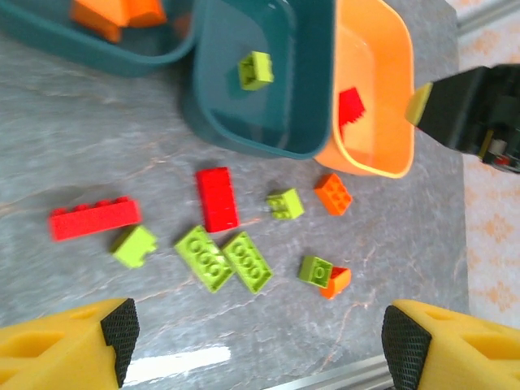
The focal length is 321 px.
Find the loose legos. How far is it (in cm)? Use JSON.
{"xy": [218, 199], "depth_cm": 32.3}
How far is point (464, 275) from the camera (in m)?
0.648
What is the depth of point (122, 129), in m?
0.293
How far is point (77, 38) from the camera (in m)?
0.217
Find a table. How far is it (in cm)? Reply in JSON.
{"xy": [81, 146], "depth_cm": 27.3}
